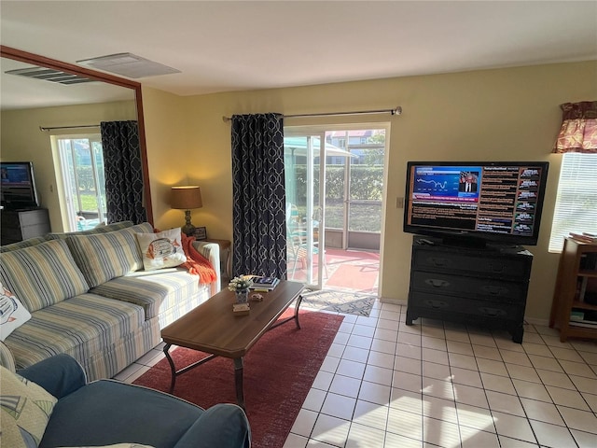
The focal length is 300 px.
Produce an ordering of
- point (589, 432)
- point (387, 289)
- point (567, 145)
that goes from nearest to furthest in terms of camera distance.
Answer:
point (589, 432) → point (567, 145) → point (387, 289)

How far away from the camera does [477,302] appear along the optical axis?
263 centimetres

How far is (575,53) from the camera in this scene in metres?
2.36

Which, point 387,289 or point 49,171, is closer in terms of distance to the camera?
point 49,171

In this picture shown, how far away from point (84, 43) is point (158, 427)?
8.13 ft

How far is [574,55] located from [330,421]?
10.7 feet

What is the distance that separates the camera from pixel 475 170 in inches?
104

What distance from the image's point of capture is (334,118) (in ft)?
10.7

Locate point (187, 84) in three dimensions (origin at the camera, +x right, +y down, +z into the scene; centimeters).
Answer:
(-120, -150, 326)

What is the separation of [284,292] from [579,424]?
200cm

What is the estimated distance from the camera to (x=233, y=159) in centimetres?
358

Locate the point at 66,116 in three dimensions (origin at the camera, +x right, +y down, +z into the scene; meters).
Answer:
(-2.02, -0.94, 2.65)

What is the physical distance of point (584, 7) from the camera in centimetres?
166

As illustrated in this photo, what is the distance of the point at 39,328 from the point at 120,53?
2046 mm

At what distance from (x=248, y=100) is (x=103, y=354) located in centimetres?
286

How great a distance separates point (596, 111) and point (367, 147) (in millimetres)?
3054

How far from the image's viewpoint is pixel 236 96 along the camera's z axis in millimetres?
3588

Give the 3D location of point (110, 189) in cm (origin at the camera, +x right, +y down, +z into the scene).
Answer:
(-188, -35, 304)

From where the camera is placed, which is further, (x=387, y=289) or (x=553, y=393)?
(x=387, y=289)

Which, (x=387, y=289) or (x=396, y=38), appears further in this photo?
(x=387, y=289)

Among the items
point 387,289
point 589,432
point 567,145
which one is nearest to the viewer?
point 589,432

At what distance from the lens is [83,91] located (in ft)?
9.05

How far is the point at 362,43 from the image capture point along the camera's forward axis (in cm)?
216
